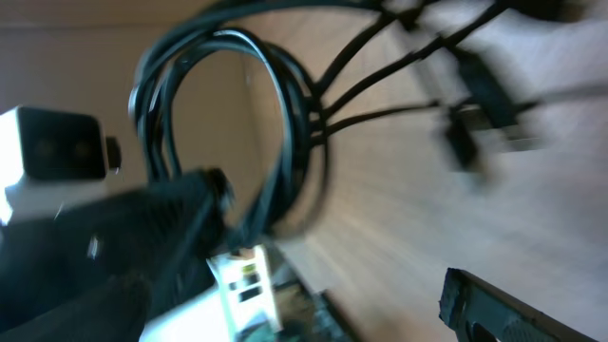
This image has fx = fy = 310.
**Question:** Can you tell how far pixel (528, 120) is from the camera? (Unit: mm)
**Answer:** 179 millimeters

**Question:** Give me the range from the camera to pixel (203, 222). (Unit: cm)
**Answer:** 12.5 centimeters

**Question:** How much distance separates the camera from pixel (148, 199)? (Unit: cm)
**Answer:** 12.8 centimeters

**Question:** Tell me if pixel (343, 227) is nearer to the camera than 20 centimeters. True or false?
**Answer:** False

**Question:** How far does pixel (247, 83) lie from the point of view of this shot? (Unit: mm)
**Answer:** 872 millimeters

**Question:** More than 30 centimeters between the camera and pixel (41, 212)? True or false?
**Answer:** False

